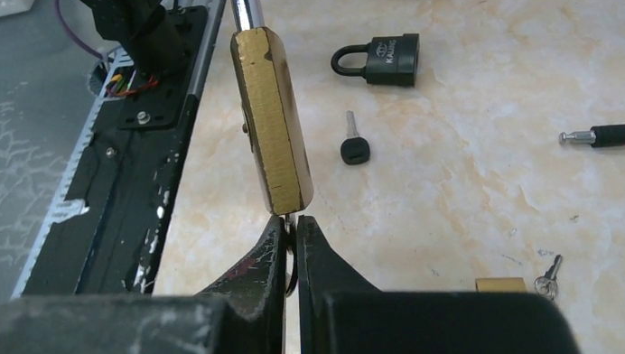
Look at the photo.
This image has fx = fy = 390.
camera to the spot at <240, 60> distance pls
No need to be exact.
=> Looks like 10 centimeters.
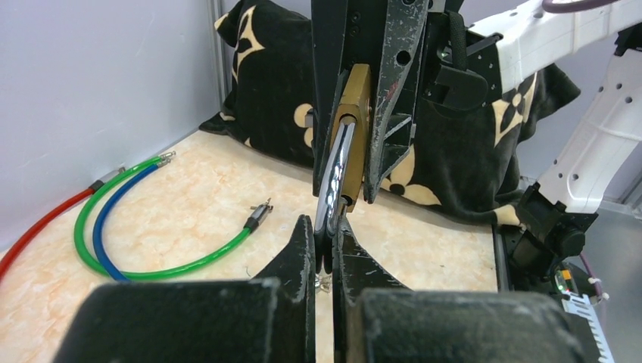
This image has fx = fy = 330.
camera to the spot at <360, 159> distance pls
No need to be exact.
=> Looks like 16 centimeters.
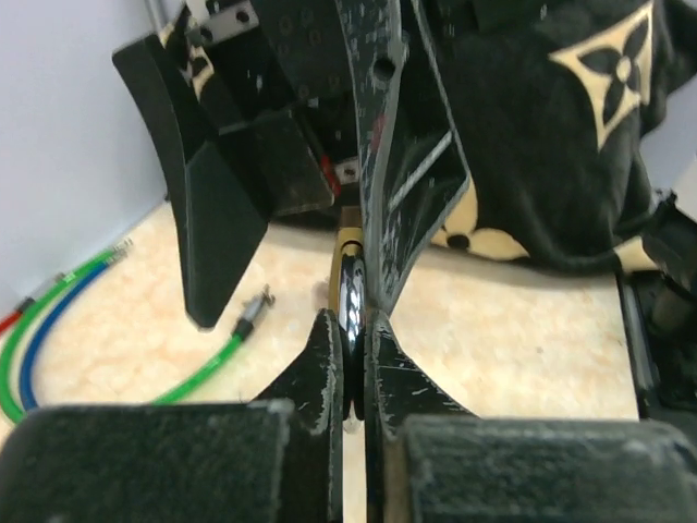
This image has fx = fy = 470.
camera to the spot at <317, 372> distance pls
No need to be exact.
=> Looks like 9 centimeters.
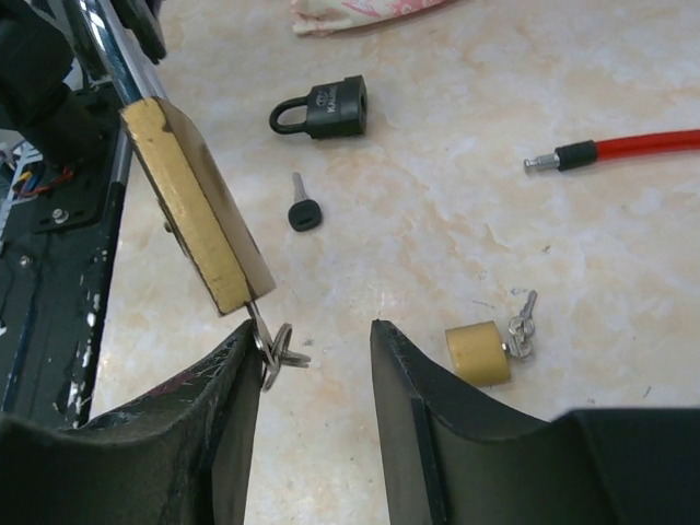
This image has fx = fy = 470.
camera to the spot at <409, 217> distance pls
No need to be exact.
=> Looks like 36 centimeters.
